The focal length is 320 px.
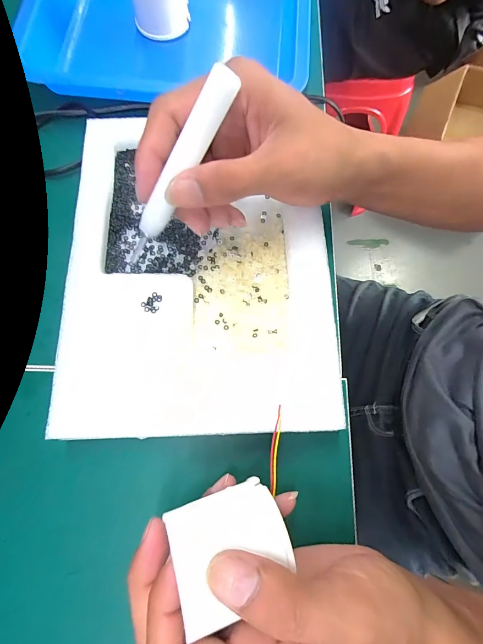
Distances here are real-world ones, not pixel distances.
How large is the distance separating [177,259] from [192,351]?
7.4 centimetres

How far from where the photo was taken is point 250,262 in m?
0.249

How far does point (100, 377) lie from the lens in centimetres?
21.3

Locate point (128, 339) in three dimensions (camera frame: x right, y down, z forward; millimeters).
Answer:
(-78, 12, 225)

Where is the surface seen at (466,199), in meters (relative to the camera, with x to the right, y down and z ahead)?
(0.189, -0.102, 0.271)

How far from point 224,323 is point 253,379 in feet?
0.148

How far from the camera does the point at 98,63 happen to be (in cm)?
58.1

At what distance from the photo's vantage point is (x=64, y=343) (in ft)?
0.701

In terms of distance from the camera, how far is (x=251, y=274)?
0.811 feet

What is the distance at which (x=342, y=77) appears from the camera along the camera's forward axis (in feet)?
2.281

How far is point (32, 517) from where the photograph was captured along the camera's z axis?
23.9 cm

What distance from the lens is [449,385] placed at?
34.1 centimetres

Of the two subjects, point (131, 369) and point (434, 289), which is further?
point (434, 289)

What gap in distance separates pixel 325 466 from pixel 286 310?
4.48 inches

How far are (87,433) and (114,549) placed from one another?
0.100 m

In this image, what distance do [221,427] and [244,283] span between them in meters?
0.106

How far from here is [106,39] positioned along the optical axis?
0.543m

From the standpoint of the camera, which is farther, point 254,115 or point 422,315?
point 422,315

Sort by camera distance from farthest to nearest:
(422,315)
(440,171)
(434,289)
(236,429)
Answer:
(434,289) → (422,315) → (440,171) → (236,429)

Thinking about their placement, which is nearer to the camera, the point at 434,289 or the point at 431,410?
the point at 431,410

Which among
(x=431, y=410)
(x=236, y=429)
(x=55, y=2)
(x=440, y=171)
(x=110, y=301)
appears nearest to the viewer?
(x=236, y=429)

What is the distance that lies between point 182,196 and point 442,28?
0.810 meters

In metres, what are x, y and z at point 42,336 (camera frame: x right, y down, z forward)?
(-0.152, 0.011, 0.249)
